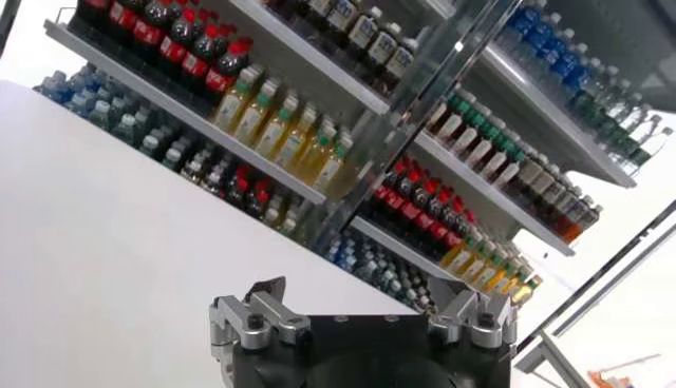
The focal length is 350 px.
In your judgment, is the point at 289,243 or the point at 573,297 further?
the point at 573,297

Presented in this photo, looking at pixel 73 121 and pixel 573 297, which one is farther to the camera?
pixel 573 297

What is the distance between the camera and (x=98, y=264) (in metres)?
0.336

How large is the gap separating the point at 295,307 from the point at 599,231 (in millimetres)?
2096

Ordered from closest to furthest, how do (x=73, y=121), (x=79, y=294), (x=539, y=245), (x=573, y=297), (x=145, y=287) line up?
1. (x=79, y=294)
2. (x=145, y=287)
3. (x=73, y=121)
4. (x=573, y=297)
5. (x=539, y=245)

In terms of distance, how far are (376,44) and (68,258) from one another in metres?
0.989

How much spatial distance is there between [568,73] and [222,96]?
1.164m

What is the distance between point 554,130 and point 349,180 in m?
0.836

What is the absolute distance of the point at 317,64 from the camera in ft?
3.303

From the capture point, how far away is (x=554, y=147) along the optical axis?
5.029ft

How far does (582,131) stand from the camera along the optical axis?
1235 millimetres

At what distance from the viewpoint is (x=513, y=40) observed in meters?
1.144

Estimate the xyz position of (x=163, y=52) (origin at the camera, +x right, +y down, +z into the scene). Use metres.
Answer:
(-0.492, -0.414, 0.972)

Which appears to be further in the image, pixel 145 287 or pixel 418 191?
pixel 418 191

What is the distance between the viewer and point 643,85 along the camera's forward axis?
4.650 ft

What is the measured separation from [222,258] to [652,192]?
231.8 cm

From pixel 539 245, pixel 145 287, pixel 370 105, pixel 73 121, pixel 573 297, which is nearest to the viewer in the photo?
pixel 145 287

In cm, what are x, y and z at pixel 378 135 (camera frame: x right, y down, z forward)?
(12.5, -19.7, 107.4)

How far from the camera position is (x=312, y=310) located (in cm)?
49.5

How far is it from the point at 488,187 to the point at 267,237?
94.0 cm

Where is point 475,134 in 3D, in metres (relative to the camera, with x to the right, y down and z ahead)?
(0.474, -0.224, 1.195)

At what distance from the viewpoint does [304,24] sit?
3.392ft

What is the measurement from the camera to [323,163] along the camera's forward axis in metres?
1.155
